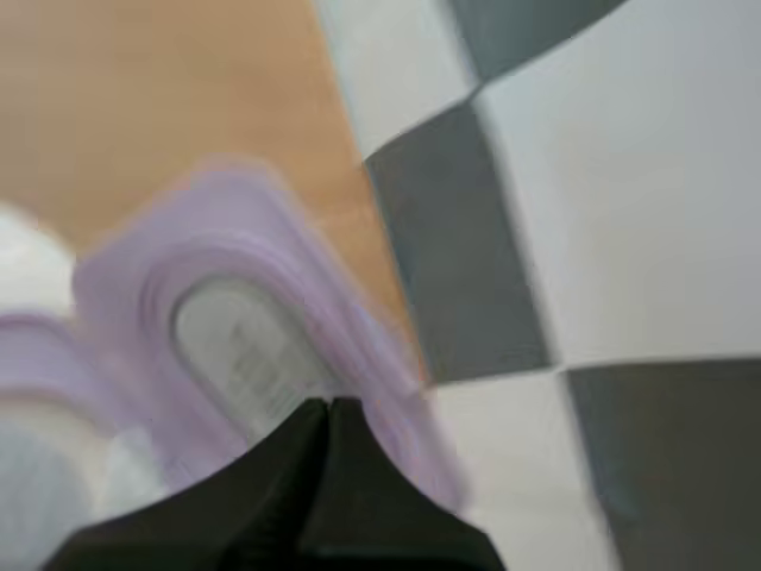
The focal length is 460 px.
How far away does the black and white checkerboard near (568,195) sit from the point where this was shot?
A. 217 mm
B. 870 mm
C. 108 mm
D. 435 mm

A

